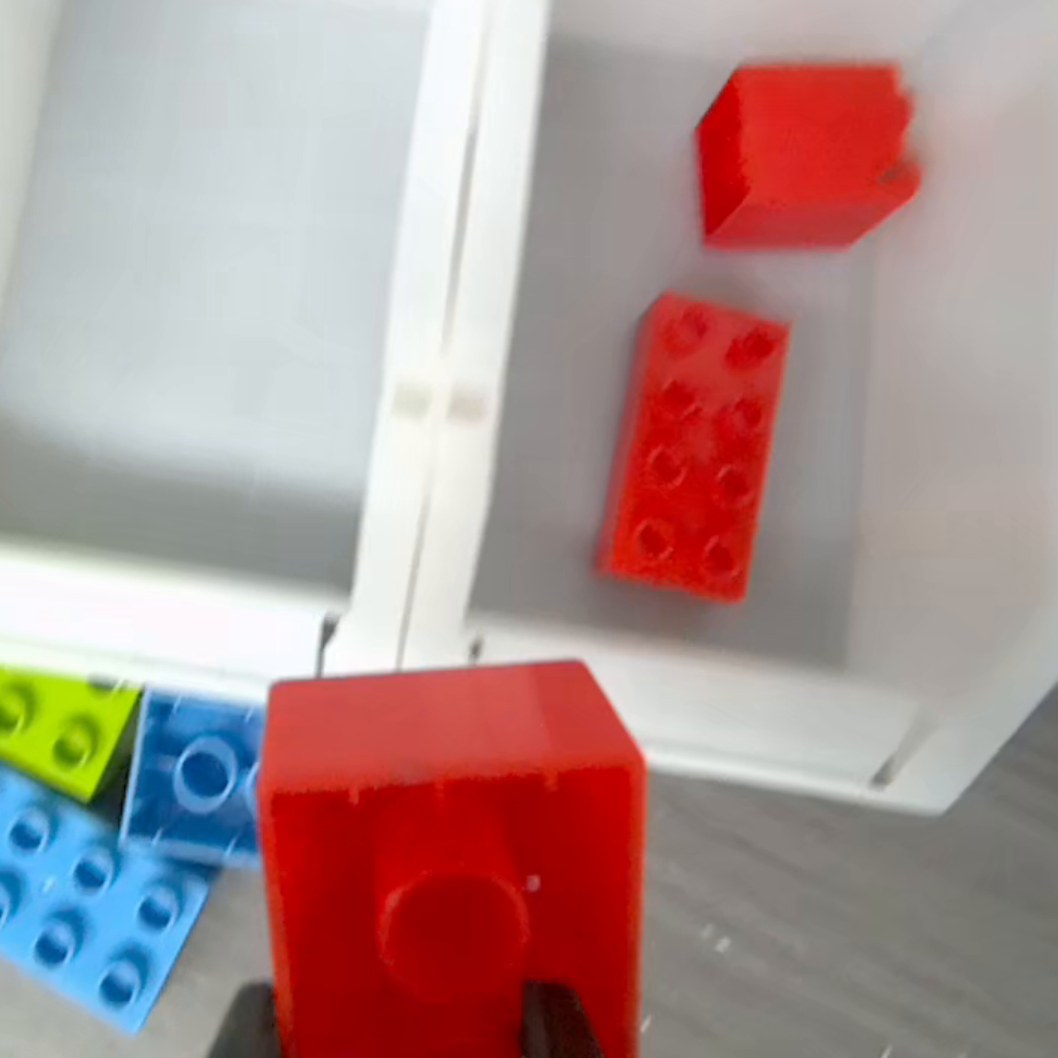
The longest measurement of the red lego brick located at (682, 492) is around 6.2 cm.
Edge to edge, the red lego brick located at (682, 492) spans 3.4 cm.
In the real scene, the glossy red plastic brick located at (801, 136) and the blue brick located at (14, 865) are separated by 23.2 cm, point to point.
